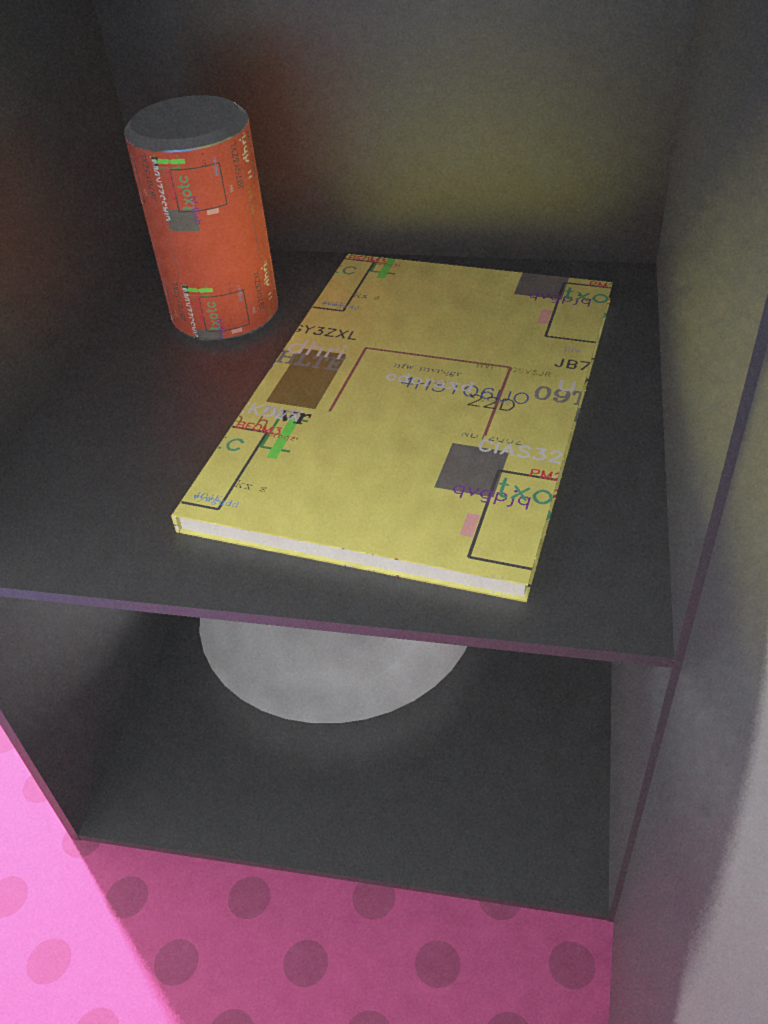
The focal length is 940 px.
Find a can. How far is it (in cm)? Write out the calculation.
Pixel: (204, 214)
Edge pixels: (179, 97), (239, 337)
Apparent size = sqrt((239 - 179)^2 + (337 - 97)^2) = 247 px
True size: about 13.2 cm
Distance = focal length * true size / apparent size = 940 * 13.2 / 247 = 50.2 cm
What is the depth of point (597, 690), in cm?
66.3
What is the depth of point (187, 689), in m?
0.686
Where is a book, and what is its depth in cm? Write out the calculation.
Pixel: (411, 425)
Edge pixels: (263, 380), (570, 442)
Apparent size = sqrt((570 - 263)^2 + (442 - 380)^2) = 313 px
True size: about 16.9 cm
Distance = focal length * true size / apparent size = 940 * 16.9 / 313 = 50.8 cm
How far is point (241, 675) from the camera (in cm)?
67.1
